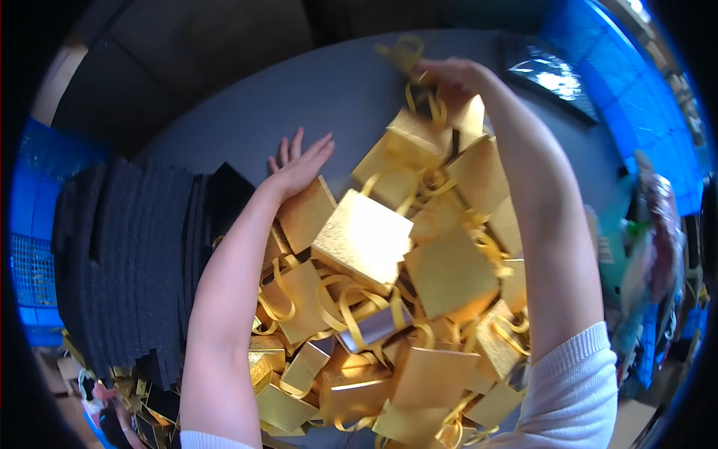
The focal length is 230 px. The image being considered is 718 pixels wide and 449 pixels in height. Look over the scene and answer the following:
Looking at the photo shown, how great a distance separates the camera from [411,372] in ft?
0.910

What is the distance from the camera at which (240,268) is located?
0.708ft

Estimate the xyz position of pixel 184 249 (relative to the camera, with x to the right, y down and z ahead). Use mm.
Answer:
(-296, 32, 285)

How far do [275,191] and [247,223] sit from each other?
6.3cm

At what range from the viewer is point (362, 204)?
0.919 ft

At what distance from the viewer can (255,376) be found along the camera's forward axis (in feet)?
0.884

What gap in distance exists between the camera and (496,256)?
1.024 feet

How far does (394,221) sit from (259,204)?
17.1 centimetres

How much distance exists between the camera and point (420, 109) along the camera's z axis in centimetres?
36.4

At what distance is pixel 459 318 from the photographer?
0.947ft

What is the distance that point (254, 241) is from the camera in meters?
0.244

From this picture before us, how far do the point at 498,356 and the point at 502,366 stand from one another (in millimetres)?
18

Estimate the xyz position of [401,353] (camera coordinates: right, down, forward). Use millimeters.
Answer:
(43, 164, 271)

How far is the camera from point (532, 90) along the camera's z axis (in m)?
0.350

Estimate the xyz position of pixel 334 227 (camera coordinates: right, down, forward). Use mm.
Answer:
(-38, -2, 261)
